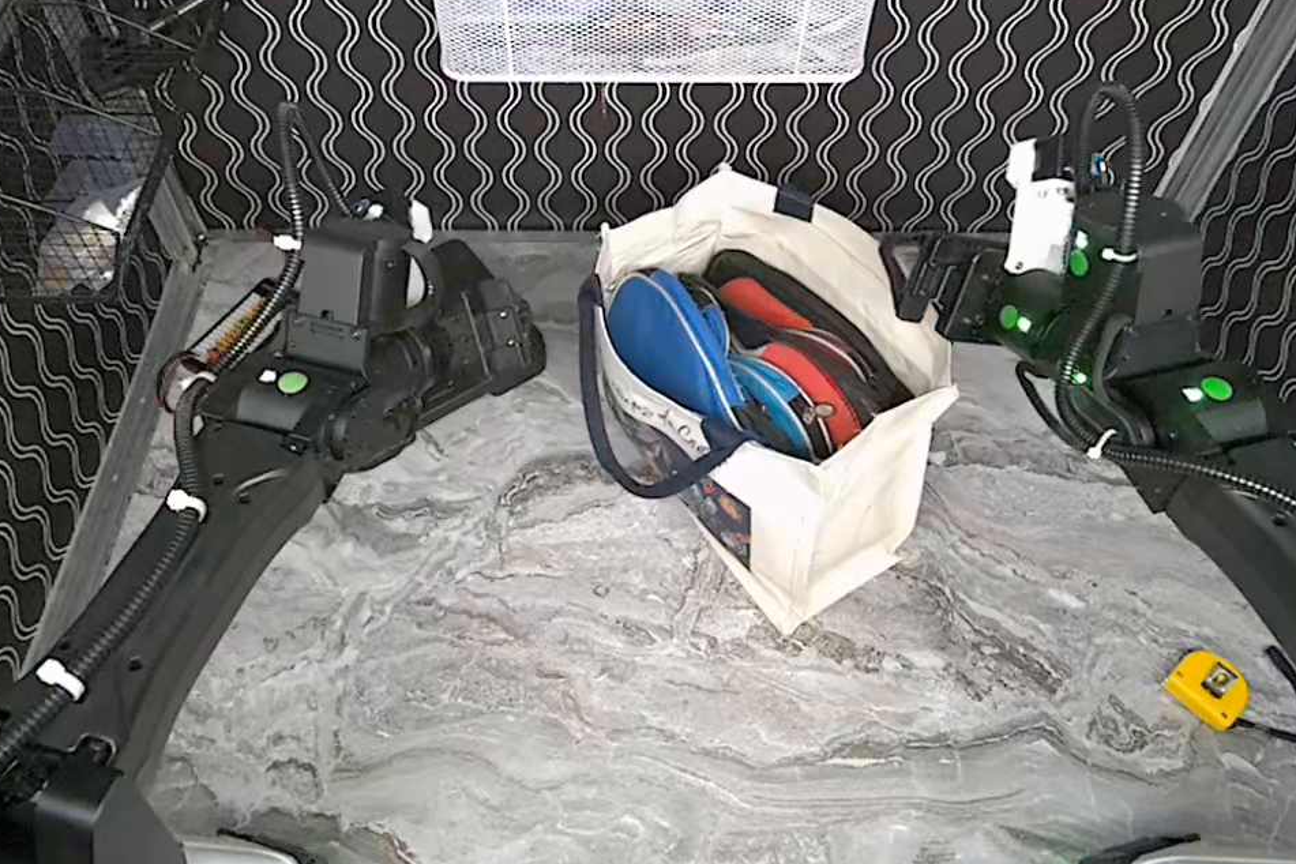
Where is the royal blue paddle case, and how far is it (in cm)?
(662, 320), 85.9 cm
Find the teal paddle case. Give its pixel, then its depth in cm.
(774, 416), 84.8 cm
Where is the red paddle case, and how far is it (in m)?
(837, 364), 0.883 m
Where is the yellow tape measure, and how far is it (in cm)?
(1201, 688), 85.3 cm
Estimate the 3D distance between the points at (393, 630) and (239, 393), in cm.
43.5
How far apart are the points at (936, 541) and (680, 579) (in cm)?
25.2
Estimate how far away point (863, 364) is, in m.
0.90
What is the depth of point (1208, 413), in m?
0.53
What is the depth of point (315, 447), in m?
0.54
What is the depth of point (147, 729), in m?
0.45
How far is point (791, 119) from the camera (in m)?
1.15
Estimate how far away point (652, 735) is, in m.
0.86
